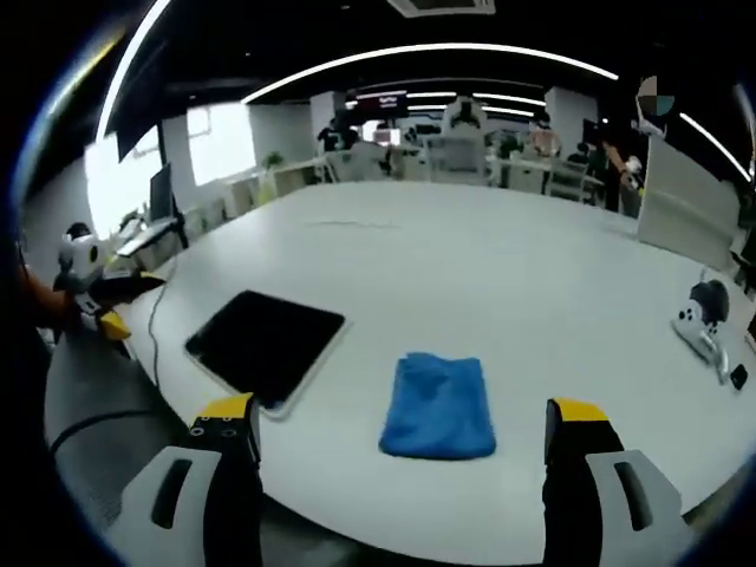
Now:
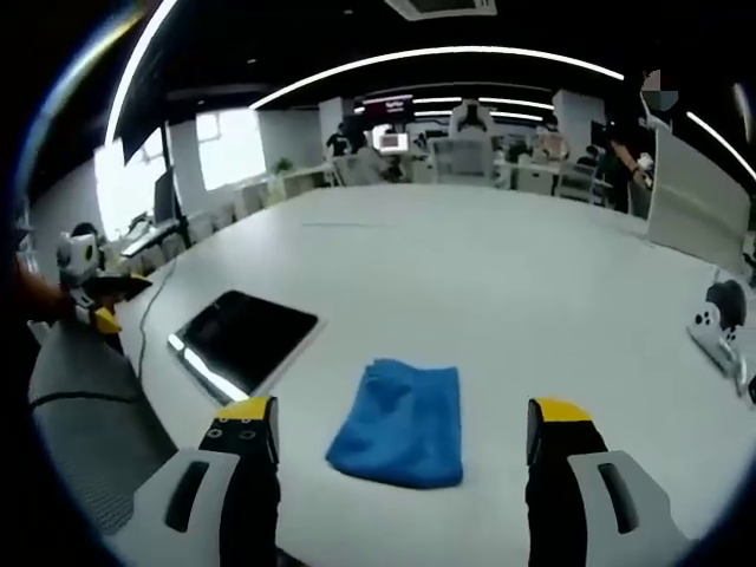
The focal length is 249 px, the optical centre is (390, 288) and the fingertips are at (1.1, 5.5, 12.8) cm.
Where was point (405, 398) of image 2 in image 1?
[443, 386]
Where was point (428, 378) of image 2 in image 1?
[456, 367]
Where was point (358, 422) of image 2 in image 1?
[402, 410]
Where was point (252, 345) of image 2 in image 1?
[280, 345]
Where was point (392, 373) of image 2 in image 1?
[427, 365]
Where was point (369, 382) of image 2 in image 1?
[405, 374]
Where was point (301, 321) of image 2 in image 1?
[329, 321]
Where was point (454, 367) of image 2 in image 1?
[475, 358]
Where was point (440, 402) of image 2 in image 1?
[468, 387]
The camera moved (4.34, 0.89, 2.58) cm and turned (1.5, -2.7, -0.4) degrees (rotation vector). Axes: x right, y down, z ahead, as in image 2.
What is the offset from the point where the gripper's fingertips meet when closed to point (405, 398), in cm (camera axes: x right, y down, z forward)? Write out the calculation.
Match in image 1: (443, 386)
Lens distortion: small
Corrected for the turn = (443, 386) rotated by (-1.5, 2.7, 0.4) degrees = (455, 395)
Shift in x = 455 - 405 = 50 px
Pixels from centre = 455 - 390 = 65 px
Depth = (focal length * move right - pixels from centre * move ahead) / shift = (249 * 4.34 - 65 * 2.58) / 50 = (1080.66 - 167.7) / 50 = 912.96 / 50 = 18.3 cm
Right of the camera ≈ 1.2 cm
Down from the camera ≈ 8.6 cm
Offset = (right, down, depth) - fingertips = (1.2, 8.6, 18.3) - (1.1, 5.5, 12.8) = (0.1, 3.1, 5.5) cm
Between the fingers? no
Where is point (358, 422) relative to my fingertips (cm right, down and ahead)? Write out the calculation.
Match in image 1: (402, 410)
Lens distortion: too large to triangulate
Depth ≈ 17.0 cm
Right of the camera ≈ -2.4 cm
Down from the camera ≈ 10.2 cm
Offset = (right, down, depth) - fingertips = (-2.4, 10.2, 17.0) - (1.1, 5.5, 12.8) = (-3.5, 4.7, 4.2) cm
Between the fingers? no
